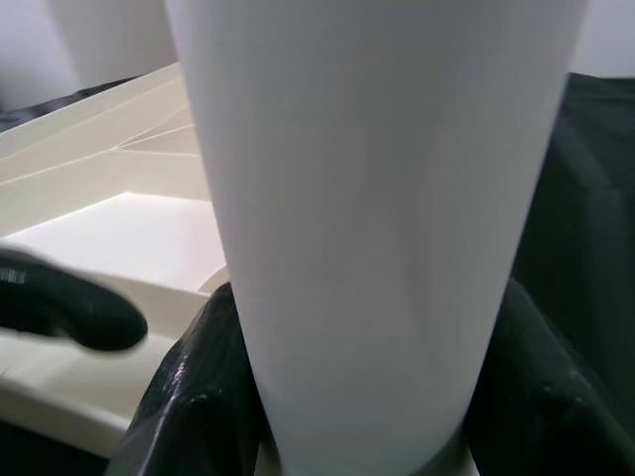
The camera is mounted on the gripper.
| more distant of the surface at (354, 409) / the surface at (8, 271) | The surface at (8, 271). |
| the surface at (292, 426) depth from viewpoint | 6.0cm. |
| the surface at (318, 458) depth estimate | 6.1cm. |
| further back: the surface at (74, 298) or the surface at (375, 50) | The surface at (74, 298). |
